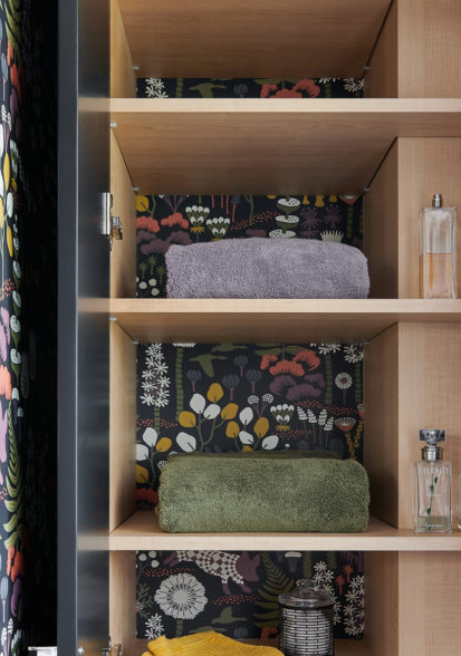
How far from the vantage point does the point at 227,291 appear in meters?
1.33

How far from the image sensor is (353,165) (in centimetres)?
156

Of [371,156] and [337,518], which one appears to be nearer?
[337,518]

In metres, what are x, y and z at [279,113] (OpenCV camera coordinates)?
(0.08, -0.35, 1.32)

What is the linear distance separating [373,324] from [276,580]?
610 mm

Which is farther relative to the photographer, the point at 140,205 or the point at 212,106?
the point at 140,205

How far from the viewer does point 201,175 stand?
63.2 inches

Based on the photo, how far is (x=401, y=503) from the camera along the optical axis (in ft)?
4.38

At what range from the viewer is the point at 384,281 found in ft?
4.86

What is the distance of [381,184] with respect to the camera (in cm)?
157

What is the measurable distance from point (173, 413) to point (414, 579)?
2.03 ft

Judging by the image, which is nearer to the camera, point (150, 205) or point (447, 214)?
point (447, 214)

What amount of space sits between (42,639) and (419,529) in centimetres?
64

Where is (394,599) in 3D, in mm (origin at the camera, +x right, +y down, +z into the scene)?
(297, 489, 1338)

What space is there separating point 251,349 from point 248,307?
427mm

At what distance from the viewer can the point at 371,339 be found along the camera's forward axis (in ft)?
5.31

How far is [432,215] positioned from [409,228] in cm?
5

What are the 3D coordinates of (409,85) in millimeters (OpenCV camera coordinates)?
(317, -425, 1430)

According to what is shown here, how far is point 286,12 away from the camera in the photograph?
58.9 inches

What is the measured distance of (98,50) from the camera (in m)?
1.14

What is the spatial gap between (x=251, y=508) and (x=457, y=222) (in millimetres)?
622
